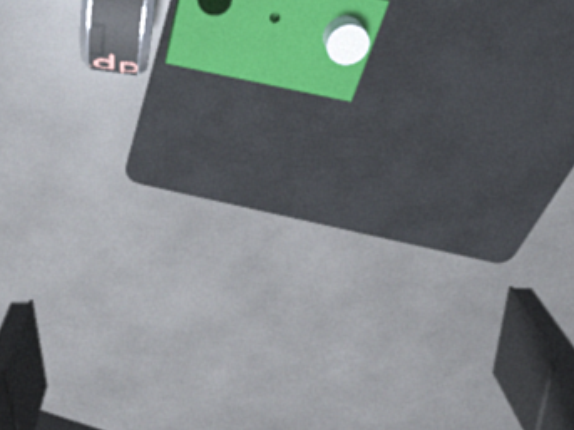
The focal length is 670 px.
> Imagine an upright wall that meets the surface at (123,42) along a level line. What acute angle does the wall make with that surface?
75°.
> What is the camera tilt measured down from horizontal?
52°.
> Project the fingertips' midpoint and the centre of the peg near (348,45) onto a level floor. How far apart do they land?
8 cm.
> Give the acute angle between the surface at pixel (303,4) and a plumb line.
90°.
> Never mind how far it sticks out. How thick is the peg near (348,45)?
2 cm.
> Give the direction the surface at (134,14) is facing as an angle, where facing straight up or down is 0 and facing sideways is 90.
7°.
